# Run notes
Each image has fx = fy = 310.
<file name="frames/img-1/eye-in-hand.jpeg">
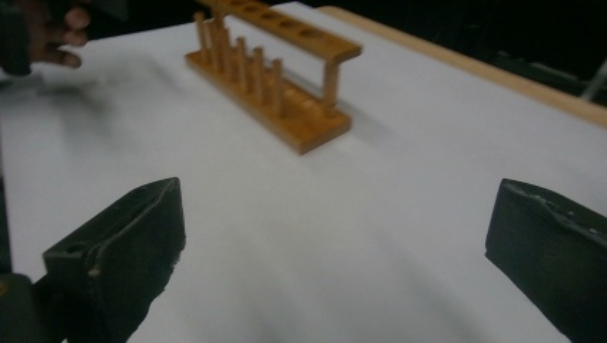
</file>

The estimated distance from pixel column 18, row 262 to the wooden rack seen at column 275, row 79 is 22.6 centimetres.
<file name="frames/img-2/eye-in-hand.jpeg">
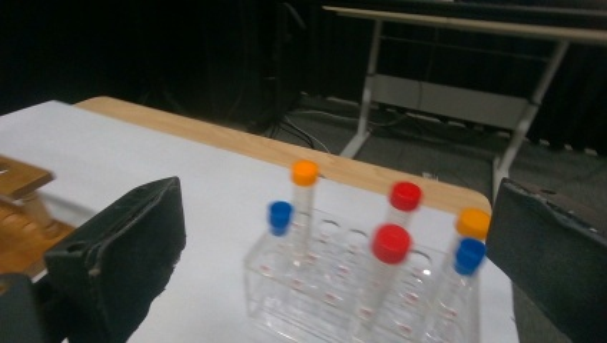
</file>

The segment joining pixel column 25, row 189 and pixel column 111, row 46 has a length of 146.5 centimetres.
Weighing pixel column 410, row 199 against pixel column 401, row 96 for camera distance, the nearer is pixel column 410, row 199.
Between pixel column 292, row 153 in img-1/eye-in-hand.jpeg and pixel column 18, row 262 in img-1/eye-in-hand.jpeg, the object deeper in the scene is pixel column 292, row 153 in img-1/eye-in-hand.jpeg.
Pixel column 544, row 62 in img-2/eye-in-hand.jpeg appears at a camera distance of 163.0 centimetres.
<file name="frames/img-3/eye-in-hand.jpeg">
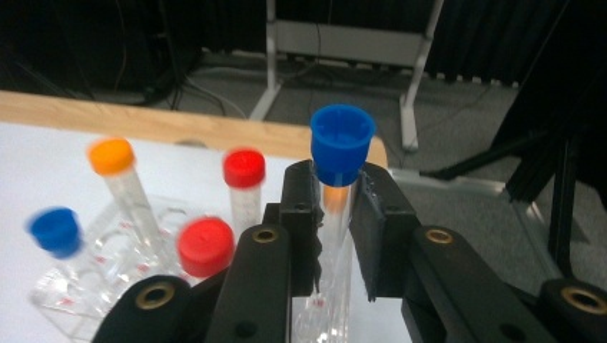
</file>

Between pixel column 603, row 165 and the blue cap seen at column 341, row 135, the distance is 125.7 centimetres.
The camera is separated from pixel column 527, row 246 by 104.4 centimetres.
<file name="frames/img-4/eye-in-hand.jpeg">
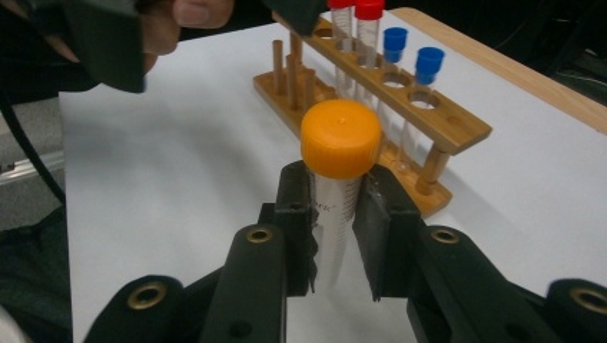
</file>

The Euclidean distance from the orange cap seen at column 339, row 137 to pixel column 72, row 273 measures 24.1 centimetres.
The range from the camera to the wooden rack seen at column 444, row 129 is 19.9 centimetres.
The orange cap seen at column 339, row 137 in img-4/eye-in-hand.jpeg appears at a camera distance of 6.8 centimetres.
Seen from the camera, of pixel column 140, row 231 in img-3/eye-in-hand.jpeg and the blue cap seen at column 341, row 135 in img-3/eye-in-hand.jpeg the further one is pixel column 140, row 231 in img-3/eye-in-hand.jpeg.
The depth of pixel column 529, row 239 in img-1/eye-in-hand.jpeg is 7.2 centimetres.
